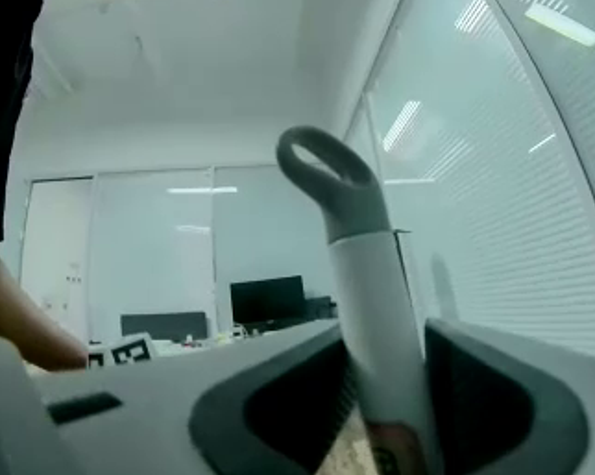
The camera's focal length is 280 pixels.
How far is the spot at pixel 324,93 from where the picture was taken? Reply in plain English.
Answer:
It's roughly 2.99 m from the lens.
how much deeper in the frame is the spot at pixel 272,69 than the spot at pixel 449,141
Reply in plain English.
Answer:
Around 2.15 m deeper.
Which of the spot at pixel 318,65 and the spot at pixel 523,52 is the camera farther from? Reply in plain English.
Answer:
The farther one is the spot at pixel 318,65.
between the spot at pixel 361,21 and the spot at pixel 185,15 which is further from camera
Reply in plain English.
Answer:
The spot at pixel 185,15 sits farther back.
Estimate how far the spot at pixel 449,141 lies from the spot at pixel 318,65 in the physical scene. Reply in plain English.
Answer:
Roughly 2.62 m.
How much distance lies between the spot at pixel 185,15 and the spot at pixel 272,69, point to point? Reply in plain English.
Answer:
Somewhere around 1.11 m.
